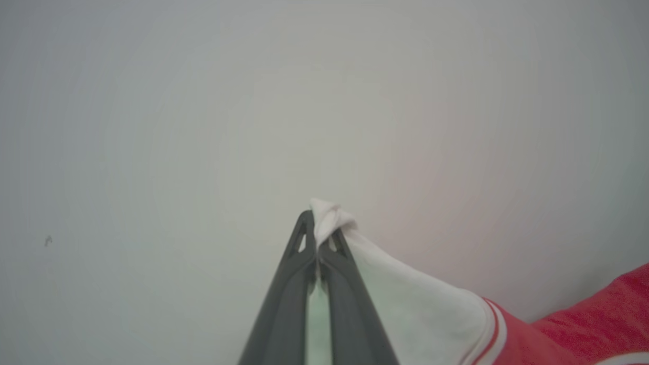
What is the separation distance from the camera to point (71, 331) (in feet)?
0.627

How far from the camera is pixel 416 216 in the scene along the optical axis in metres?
0.265

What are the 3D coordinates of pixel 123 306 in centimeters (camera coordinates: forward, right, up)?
(19.6, -15.8, -9.7)

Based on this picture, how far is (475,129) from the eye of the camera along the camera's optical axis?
283mm

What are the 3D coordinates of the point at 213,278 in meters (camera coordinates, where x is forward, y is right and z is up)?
(0.206, -0.089, -0.077)

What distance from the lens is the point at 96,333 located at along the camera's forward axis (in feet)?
0.634

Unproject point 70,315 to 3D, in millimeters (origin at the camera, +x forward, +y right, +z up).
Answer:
(190, -200, -106)

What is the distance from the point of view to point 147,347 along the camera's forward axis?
199 millimetres

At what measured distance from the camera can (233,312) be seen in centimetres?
21.1

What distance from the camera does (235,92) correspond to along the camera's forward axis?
0.225 metres

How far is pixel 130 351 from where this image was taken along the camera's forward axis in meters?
0.198

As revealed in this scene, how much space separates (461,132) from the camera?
0.283 metres
